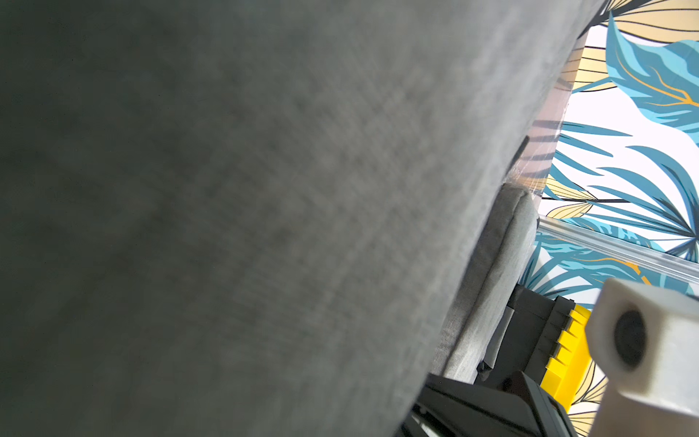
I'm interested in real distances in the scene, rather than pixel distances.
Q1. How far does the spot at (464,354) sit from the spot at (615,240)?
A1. 70.0 centimetres

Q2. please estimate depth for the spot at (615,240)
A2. 63.7 centimetres

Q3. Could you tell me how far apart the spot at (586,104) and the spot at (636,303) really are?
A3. 51.0 centimetres

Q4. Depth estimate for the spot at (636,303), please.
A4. 8.3 centimetres

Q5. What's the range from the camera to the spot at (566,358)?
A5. 46.2 centimetres

